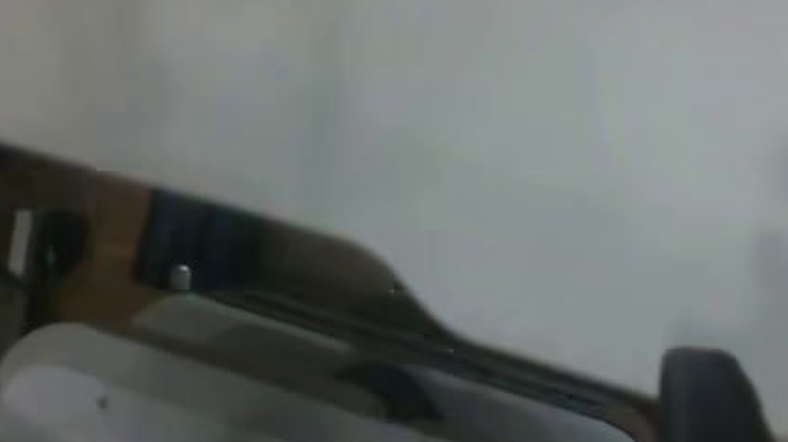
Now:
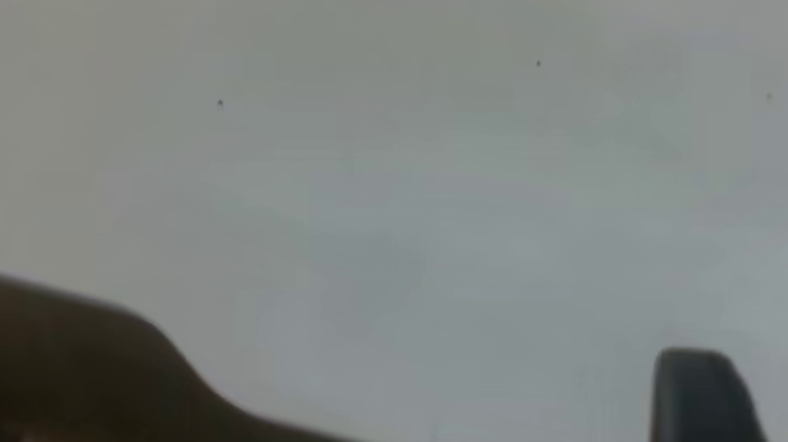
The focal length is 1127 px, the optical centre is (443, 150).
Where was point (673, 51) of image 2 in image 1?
out of view
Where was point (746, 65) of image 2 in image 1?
out of view
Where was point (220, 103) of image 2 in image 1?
[421, 40]
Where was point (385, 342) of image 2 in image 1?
[593, 284]
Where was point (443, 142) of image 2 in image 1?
[648, 77]
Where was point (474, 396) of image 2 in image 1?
[681, 339]
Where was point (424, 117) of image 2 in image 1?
[628, 50]
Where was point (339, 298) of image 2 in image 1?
[547, 240]
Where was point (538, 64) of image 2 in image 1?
out of view
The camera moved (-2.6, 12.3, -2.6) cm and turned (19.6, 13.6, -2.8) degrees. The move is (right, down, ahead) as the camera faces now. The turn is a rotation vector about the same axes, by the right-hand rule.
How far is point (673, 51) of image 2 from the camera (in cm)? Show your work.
In image 1: out of view, so can't triangulate
Estimated depth: about 45.5 cm
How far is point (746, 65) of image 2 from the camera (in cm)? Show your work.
In image 1: out of view, so can't triangulate
Estimated depth: about 45.3 cm
